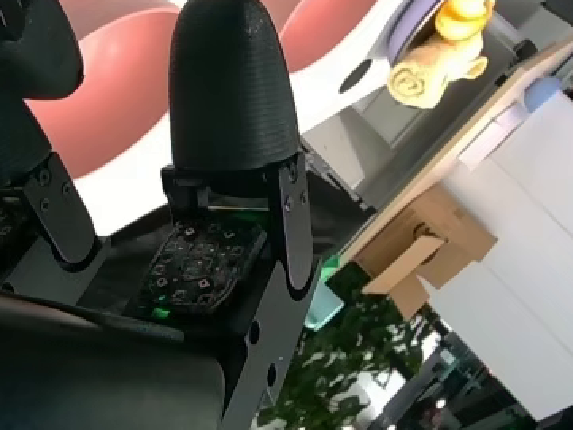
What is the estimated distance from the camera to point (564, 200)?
7.135 ft

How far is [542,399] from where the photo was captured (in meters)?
2.398

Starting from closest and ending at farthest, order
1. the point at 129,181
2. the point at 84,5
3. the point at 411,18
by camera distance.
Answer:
the point at 84,5
the point at 129,181
the point at 411,18

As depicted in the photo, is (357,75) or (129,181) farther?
(357,75)

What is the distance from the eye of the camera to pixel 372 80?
904 millimetres

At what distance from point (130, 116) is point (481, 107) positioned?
1.779m

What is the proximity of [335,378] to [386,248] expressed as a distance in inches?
67.60

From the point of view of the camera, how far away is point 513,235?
89.72 inches

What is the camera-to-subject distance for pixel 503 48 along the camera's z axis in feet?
6.345

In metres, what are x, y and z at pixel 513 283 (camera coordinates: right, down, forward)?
(0.816, 0.246, 2.321)

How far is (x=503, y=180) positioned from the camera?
2244mm

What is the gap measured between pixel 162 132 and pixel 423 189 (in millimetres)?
1870

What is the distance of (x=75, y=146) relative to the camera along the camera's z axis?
34.3 centimetres

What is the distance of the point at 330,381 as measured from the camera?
383.3 centimetres

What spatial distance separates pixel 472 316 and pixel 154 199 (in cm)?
203.0

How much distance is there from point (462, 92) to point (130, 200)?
164.6cm

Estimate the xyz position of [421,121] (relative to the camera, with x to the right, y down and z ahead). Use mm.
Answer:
(451, -316, 2144)

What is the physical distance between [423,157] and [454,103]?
20.8 cm

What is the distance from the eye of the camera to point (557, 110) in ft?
6.935

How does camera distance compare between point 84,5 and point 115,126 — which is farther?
point 115,126

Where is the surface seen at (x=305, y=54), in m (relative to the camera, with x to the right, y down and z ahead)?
(0.014, -0.125, 0.489)

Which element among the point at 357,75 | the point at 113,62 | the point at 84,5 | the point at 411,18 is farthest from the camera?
the point at 357,75

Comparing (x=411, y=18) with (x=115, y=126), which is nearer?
(x=115, y=126)
